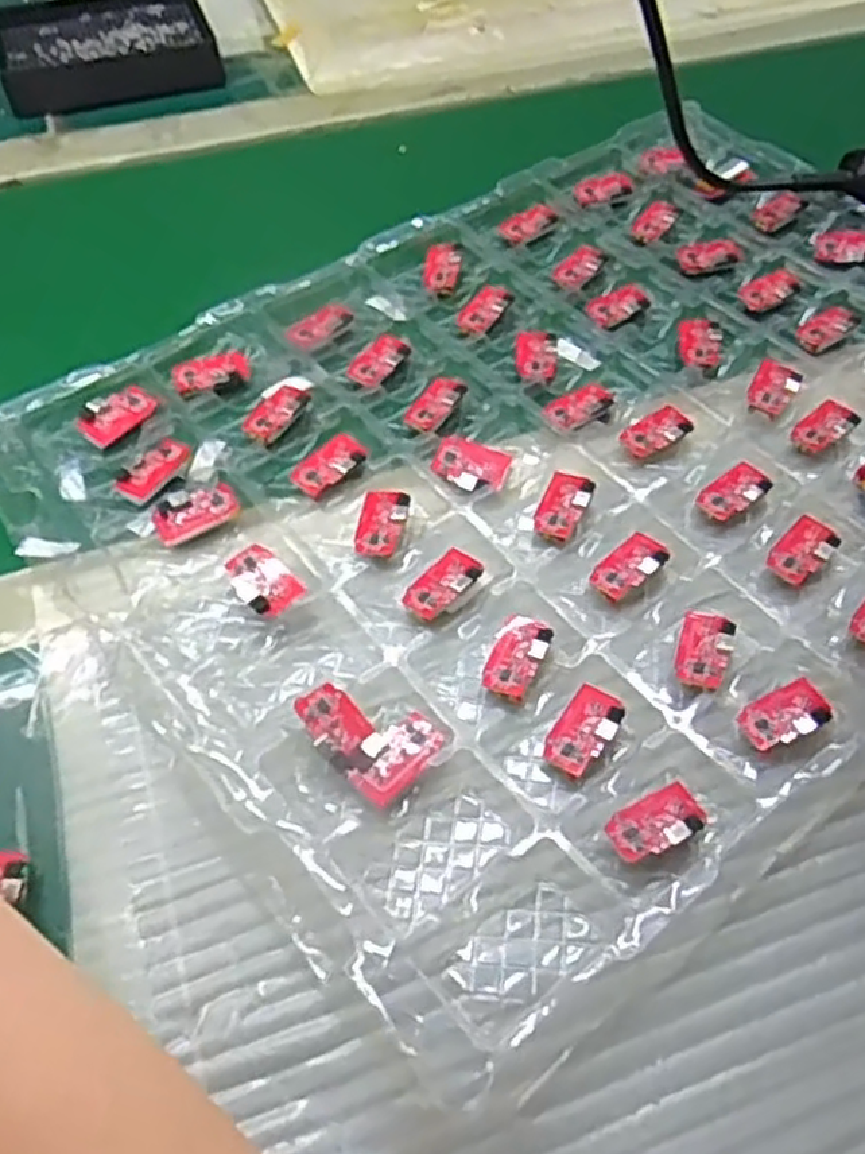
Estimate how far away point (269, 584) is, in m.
0.392
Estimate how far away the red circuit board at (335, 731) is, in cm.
35.9
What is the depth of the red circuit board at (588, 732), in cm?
36.9
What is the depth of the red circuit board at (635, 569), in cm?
41.2
